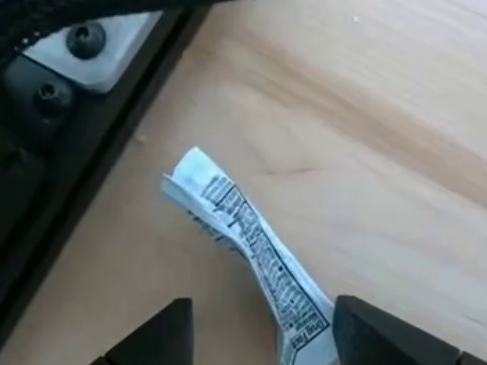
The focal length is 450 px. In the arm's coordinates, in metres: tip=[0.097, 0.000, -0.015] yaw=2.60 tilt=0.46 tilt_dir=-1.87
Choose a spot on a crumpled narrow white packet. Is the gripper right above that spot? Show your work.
Crumpled narrow white packet: pixel (285, 287)
Going straight down, the gripper lands at: (261, 311)
Error right in the picture ~ 0.005 m
Error up in the picture ~ 0.005 m
Picture right, in the arm's axes = (cos(yaw), sin(yaw)) = (cos(2.60), sin(2.60)) = (-0.857, 0.516)
Picture up, in the arm's axes = (-sin(yaw), cos(yaw)) = (-0.516, -0.857)
Move = error right * picture right + error up * picture up = 0.005 * (-0.857, 0.516) + 0.005 * (-0.516, -0.857) = (-0.007, -0.002) m
Goal = tip + move = (0.097, 0.000) + (-0.007, -0.002) = (0.090, -0.002) m
Length of the move = sqrt((-0.007)**2 + (-0.002)**2) = 0.007 m
Lined up (within 0.02 m)? 0.007 < 0.02, so yes
